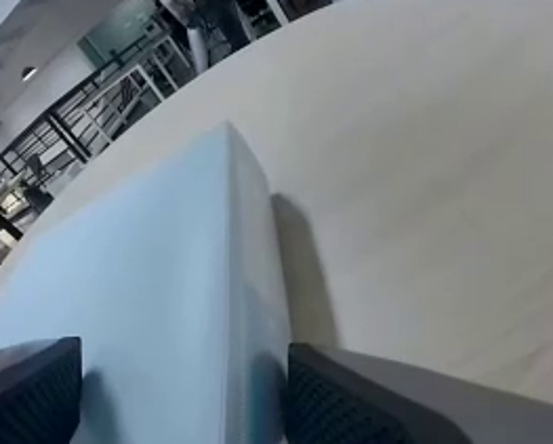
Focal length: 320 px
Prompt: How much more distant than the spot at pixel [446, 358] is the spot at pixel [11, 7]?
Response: The depth gap between the spot at pixel [446, 358] and the farther spot at pixel [11, 7] is 81.1 inches.

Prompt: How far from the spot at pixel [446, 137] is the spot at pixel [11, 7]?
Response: The distance of the spot at pixel [11, 7] from the spot at pixel [446, 137] is about 163.6 inches.

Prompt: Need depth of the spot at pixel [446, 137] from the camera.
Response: The spot at pixel [446, 137] sits 8.2 inches from the camera.

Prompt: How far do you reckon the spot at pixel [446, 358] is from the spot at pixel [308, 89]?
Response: Going straight from the spot at pixel [446, 358] to the spot at pixel [308, 89] covers 12.2 inches.

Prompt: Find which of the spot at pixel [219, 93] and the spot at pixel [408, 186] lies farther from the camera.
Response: Of the spot at pixel [219, 93] and the spot at pixel [408, 186], the one with the larger depth is the spot at pixel [219, 93].

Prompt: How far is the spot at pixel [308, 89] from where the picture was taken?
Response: The spot at pixel [308, 89] has a depth from the camera of 14.0 inches.

